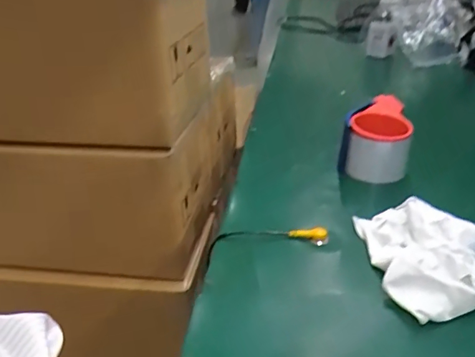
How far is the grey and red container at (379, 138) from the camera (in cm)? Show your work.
Edges: (381, 94), (380, 184)
Real size ≈ 12.7 cm
Size in pixels = sqrt((381 - 380)^2 + (184 - 94)^2) = 90 px
Focal length ≈ 460 px
Depth = focal length * real size / size in pixels = 460 * 12.7 / 90 = 64.9 cm
